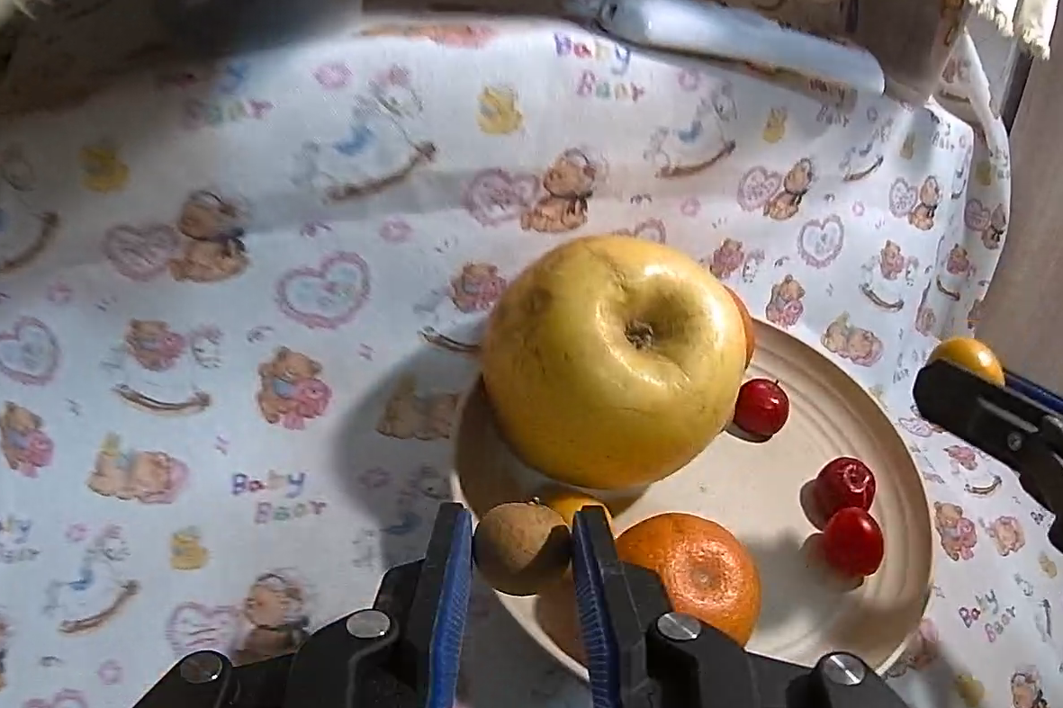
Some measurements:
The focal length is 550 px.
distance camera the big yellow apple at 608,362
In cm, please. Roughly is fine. I'd say 15 cm.
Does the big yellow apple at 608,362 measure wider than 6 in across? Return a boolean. False
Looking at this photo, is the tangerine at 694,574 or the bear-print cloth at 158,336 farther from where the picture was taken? The bear-print cloth is farther.
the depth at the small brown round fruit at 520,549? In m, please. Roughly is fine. Estimated at 0.12 m.
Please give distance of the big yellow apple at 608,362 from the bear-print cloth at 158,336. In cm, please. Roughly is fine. Roughly 16 cm in a straight line.
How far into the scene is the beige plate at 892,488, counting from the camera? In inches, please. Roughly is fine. The camera is 8 in from the beige plate at 892,488.
